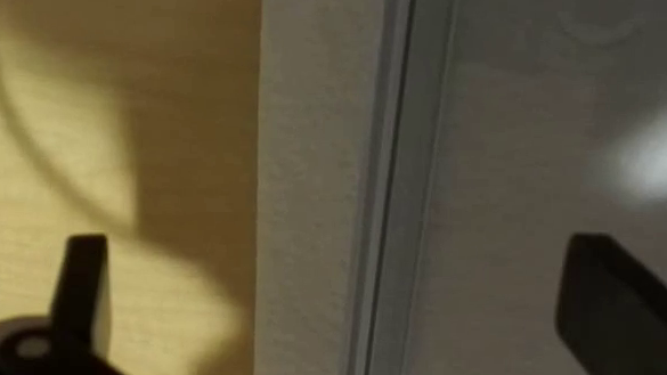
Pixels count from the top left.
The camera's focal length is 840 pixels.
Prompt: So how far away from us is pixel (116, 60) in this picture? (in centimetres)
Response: Estimated at 26.2 centimetres.

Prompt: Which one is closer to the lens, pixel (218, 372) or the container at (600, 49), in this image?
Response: Looks like the container at (600, 49).

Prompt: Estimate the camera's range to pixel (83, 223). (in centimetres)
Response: Looks like 28.9 centimetres.

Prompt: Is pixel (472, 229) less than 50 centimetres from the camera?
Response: yep

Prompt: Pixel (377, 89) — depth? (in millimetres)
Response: It's 238 millimetres away.

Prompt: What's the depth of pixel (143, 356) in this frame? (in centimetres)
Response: 30.1 centimetres from the camera.

